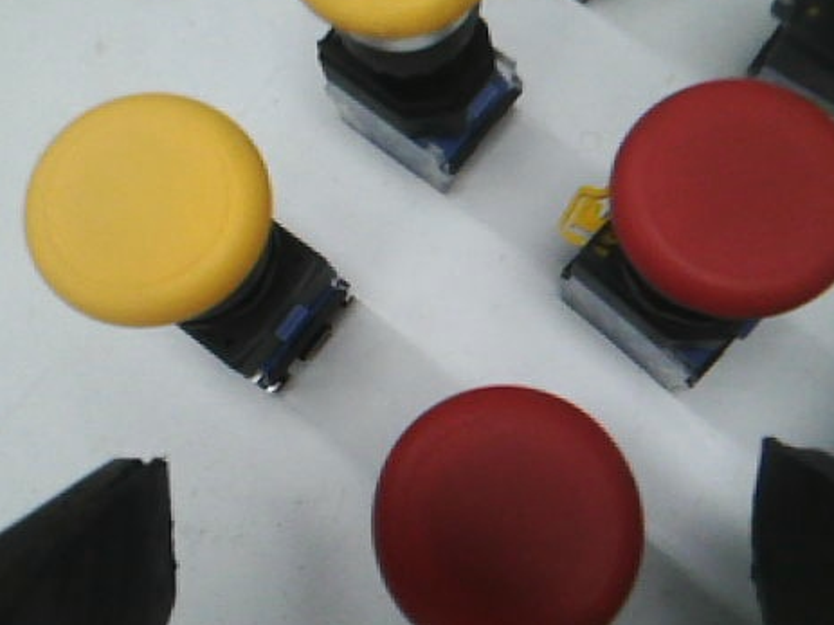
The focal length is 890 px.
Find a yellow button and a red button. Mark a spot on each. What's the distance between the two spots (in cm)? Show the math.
Yellow button: pixel (148, 195), depth: about 13.9 cm
Red button: pixel (508, 517), depth: about 12.6 cm
Offset across the image: about 7.3 cm
Depth offset = 13.9 - 12.6 = 1.3 cm
Distance = sqrt(offset across the image^2 + depth offset^2) = sqrt(7.3^2 + 1.3^2) = 7.4 cm
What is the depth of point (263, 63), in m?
0.226
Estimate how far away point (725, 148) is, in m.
0.137
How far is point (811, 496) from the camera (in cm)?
9.6
